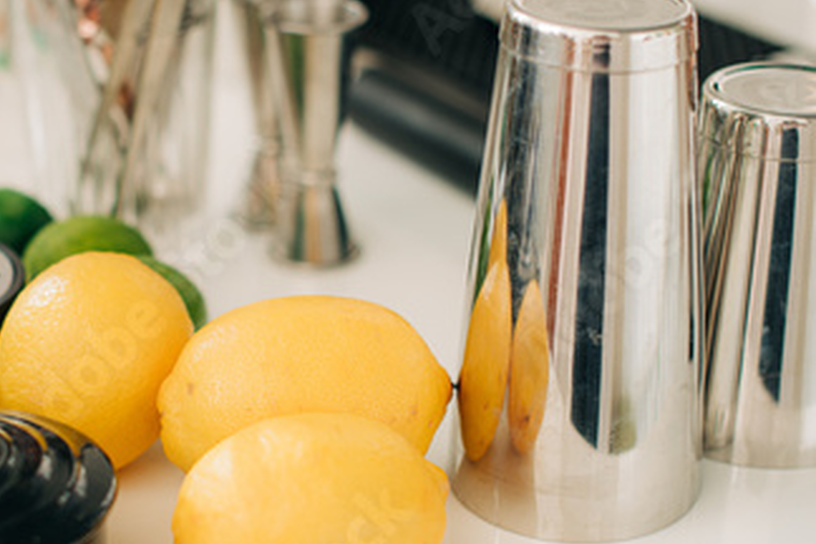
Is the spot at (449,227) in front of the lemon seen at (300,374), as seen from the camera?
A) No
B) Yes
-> A)
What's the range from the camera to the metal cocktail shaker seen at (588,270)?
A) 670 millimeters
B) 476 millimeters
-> A)
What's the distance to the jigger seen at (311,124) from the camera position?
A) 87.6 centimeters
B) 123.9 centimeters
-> A)
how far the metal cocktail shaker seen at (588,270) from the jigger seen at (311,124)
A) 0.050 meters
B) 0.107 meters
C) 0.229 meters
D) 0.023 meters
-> C)
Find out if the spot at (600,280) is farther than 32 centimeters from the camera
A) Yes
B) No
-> A)
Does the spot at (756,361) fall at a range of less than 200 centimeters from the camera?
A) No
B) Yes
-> B)
